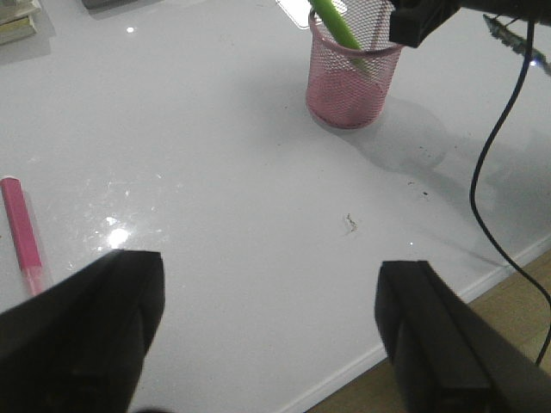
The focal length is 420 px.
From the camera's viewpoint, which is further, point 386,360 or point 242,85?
point 242,85

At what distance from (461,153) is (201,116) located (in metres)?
0.259

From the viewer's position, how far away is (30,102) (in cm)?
43.8

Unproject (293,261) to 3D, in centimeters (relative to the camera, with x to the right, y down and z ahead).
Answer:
(1.4, 6.2, 34.9)

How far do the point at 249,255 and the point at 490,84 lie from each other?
0.318 meters

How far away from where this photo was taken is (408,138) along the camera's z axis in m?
0.416

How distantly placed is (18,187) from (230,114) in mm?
203

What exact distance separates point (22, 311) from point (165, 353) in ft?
0.834

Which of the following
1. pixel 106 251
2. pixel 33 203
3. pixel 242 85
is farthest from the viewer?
pixel 242 85

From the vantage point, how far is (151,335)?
0.340 feet

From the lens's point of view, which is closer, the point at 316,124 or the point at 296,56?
the point at 316,124

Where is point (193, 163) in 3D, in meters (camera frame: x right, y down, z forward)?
(-0.079, -0.023, 0.400)

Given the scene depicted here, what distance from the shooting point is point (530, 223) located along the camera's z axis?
1.211ft

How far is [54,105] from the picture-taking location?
1.433 feet

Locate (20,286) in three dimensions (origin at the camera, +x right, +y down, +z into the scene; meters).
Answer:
(-0.203, 0.078, 0.337)

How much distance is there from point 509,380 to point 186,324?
0.932 feet

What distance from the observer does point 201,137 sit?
41.7cm

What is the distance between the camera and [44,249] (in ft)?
1.163

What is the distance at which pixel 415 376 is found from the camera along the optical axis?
8.1 cm

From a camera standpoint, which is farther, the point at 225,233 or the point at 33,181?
the point at 33,181

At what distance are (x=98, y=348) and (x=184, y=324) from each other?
262mm

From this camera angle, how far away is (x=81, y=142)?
412 millimetres

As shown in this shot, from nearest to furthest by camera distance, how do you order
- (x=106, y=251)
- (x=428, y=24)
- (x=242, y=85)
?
(x=428, y=24) → (x=106, y=251) → (x=242, y=85)
